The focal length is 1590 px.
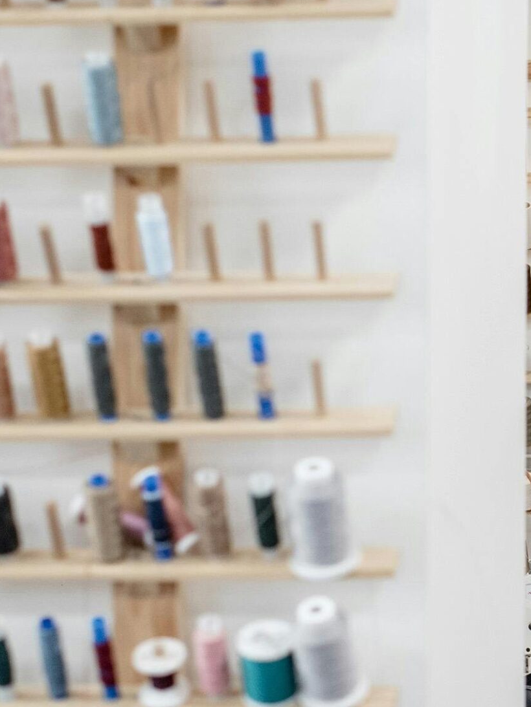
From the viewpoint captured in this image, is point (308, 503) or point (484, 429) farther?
point (484, 429)

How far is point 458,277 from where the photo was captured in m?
2.18

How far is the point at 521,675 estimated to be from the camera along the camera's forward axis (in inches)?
105

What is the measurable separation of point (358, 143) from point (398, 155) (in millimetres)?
77

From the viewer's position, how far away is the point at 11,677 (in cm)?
199

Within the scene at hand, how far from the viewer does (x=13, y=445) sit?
2055mm

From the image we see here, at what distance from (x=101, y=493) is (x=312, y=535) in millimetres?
263

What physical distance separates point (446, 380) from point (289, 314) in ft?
0.78

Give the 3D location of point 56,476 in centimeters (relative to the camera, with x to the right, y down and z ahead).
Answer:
(-27, 16, 205)

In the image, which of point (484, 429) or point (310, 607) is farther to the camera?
point (484, 429)

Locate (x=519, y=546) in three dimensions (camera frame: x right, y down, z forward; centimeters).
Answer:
(42, 32, 260)

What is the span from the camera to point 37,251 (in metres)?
2.05

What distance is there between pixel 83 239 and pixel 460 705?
824 millimetres

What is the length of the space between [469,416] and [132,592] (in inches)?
22.6

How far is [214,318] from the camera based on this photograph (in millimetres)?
2022

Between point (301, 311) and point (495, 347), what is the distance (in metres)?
0.53

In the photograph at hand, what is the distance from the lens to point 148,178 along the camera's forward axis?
2000mm

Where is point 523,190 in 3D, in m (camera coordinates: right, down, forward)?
(0.41, -0.26, 2.59)

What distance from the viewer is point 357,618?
6.58 ft

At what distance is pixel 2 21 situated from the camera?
1.97 m
